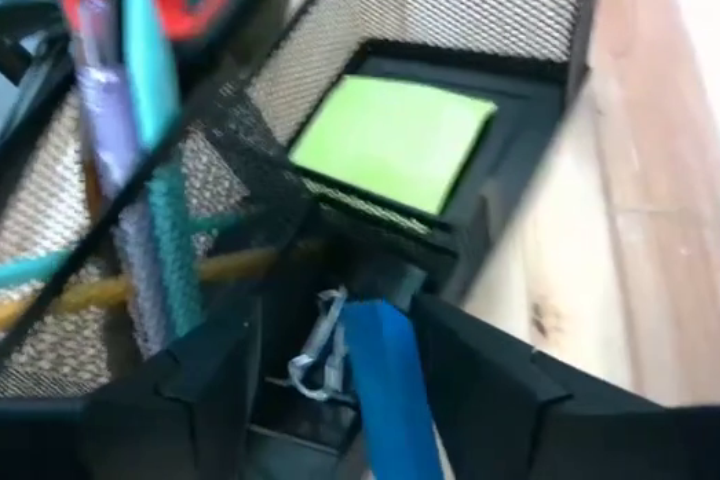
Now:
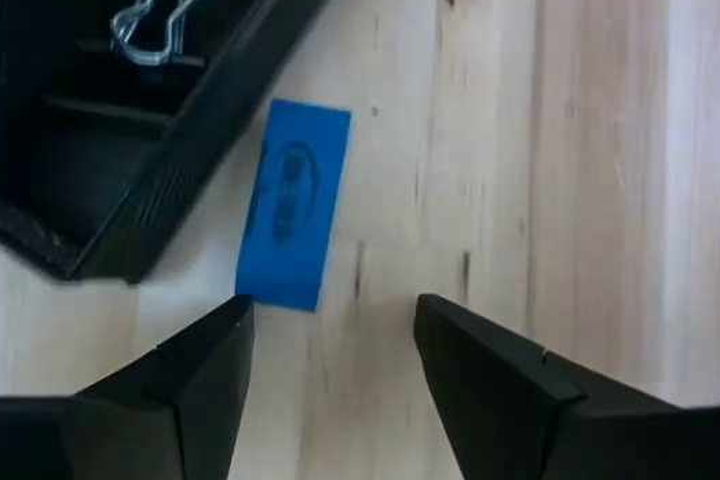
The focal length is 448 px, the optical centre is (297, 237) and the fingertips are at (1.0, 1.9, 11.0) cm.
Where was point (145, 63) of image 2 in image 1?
[315, 398]
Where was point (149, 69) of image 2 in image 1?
[319, 402]
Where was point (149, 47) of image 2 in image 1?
[315, 386]
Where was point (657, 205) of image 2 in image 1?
out of view
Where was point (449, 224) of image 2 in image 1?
out of view
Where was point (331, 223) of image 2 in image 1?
out of view
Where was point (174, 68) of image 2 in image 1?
[336, 403]
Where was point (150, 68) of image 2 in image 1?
[320, 402]
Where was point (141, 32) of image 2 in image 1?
[309, 373]
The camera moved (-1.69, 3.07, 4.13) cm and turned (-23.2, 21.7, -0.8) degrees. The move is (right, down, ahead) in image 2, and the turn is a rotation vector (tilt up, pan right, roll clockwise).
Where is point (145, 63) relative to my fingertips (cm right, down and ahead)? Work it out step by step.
Match in image 1: (315, 398)
Lens distortion: small
With the camera's turn undone = (315, 398) rotated by (23.2, -21.7, 0.8) degrees = (140, 211)
Disparity in y = 211 - 63 = 148 px
Pixels from centre = 211 - 237 = -26 px
Depth = (focal length × move down - pixels from centre × move ahead) / disparity = (448 × 3.07 - (-26) × 4.13) / 148 = (1375.36 - (-107.38)) / 148 = 1482.74 / 148 = 10.0 cm
Right of the camera = (x - centre x) × depth / focal length = (145 - 297) × 10.0 / 448 = -3.4 cm
Down from the camera = (y - centre y) × depth / focal length = (63 - 237) × 10.0 / 448 = -3.9 cm
Offset = (right, down, depth) - fingertips = (-3.4, -3.9, 10.0) - (1.0, 1.9, 11.0) = (-4.4, -5.8, -1.0) cm
Between the fingers? no
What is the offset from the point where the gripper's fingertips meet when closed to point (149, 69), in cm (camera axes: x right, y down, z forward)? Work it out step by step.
Match in image 1: (319, 402)
Lens distortion: small
With the camera's turn undone = (319, 402) rotated by (23.2, -21.7, 0.8) degrees = (144, 214)
Disparity in y = 214 - 69 = 145 px
Pixels from centre = 214 - 237 = -23 px
Depth = (focal length × move down - pixels from centre × move ahead) / disparity = (448 × 3.07 - (-23) × 4.13) / 145 = (1375.36 - (-94.99)) / 145 = 1470.35 / 145 = 10.1 cm
Right of the camera = (x - centre x) × depth / focal length = (149 - 297) × 10.1 / 448 = -3.3 cm
Down from the camera = (y - centre y) × depth / focal length = (69 - 237) × 10.1 / 448 = -3.8 cm
Offset = (right, down, depth) - fingertips = (-3.3, -3.8, 10.1) - (1.0, 1.9, 11.0) = (-4.3, -5.7, -0.9) cm
Between the fingers? no
